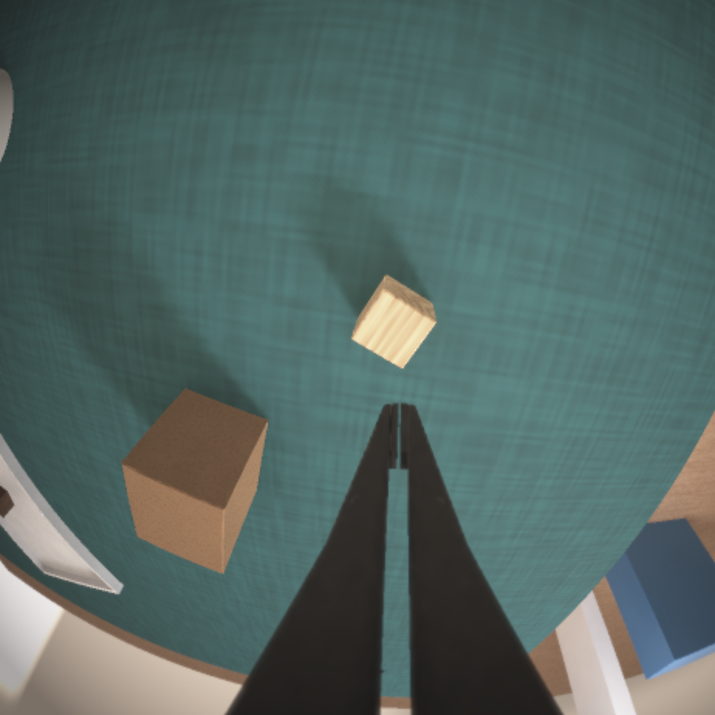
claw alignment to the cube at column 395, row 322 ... 0.00 metres to the left, 0.02 metres up
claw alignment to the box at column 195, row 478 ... 0.10 metres to the left, 0.05 metres down
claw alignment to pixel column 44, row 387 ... 0.30 metres to the left, 0.05 metres down
